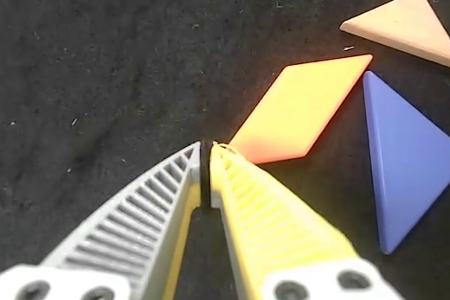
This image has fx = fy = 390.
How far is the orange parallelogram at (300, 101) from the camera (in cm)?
14.0
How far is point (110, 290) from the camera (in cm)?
7.0
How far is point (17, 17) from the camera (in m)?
0.170
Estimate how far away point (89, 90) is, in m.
0.162
